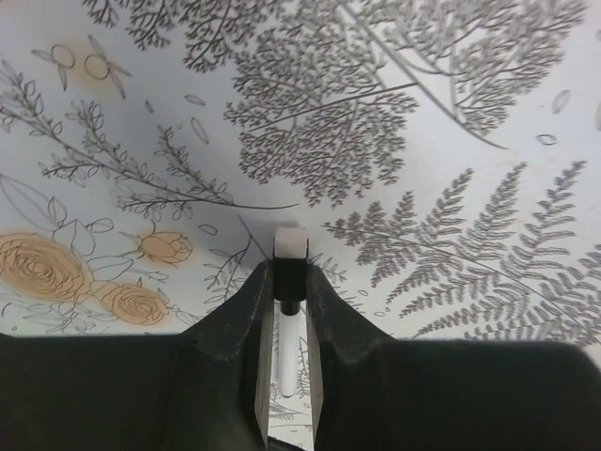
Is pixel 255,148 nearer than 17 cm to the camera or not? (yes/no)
Yes

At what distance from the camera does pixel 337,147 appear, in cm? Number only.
12.0

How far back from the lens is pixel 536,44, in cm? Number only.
10.1

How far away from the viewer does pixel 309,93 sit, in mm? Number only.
109

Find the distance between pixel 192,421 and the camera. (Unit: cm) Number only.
4.2

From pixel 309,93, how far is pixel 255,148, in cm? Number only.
2.5

